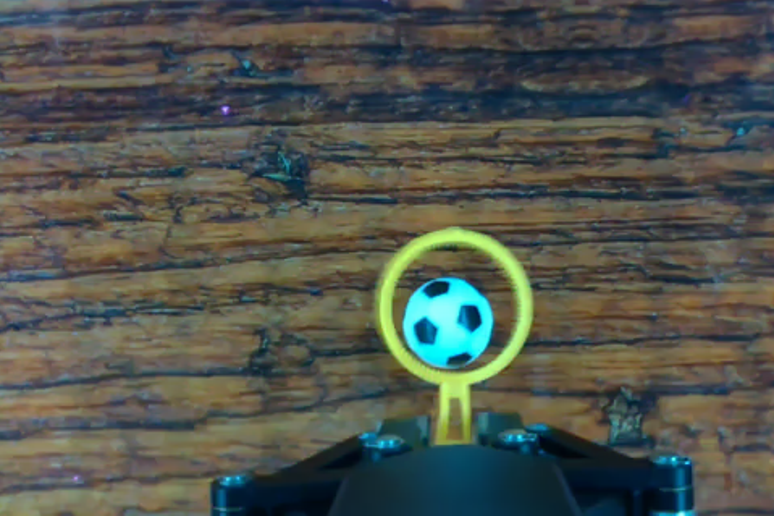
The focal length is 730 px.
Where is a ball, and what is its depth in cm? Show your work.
Position in the image: (448, 322)
Edges: (415, 291), (479, 355)
Apparent size = sqrt((479 - 415)^2 + (355 - 291)^2) = 91 px
Real size: about 3.5 cm
Distance from the camera = focal length * real size / apparent size = 730 * 3.5 / 91 = 28.1 cm
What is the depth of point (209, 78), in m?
0.31
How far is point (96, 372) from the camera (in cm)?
30.7
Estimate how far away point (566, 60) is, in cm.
31.0
